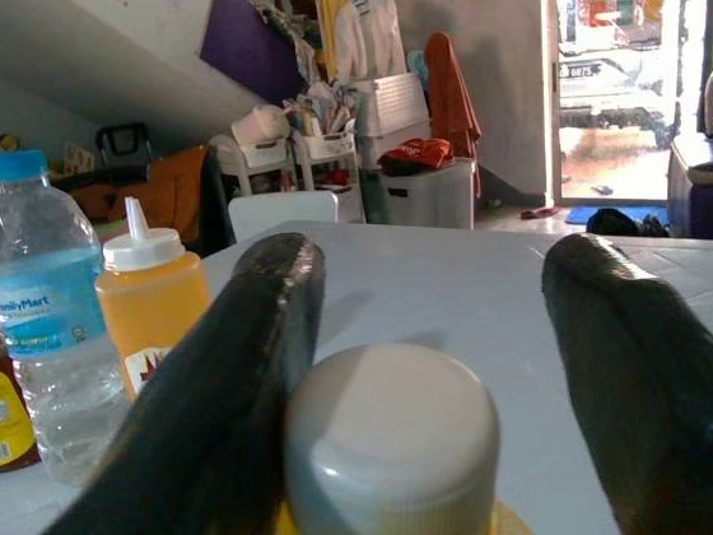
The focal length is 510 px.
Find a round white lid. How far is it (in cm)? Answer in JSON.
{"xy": [391, 440], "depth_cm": 6.3}
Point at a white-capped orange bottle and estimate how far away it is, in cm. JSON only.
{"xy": [152, 285], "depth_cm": 26.2}
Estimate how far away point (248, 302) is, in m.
0.068
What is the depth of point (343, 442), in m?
0.063
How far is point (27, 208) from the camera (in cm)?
31.1
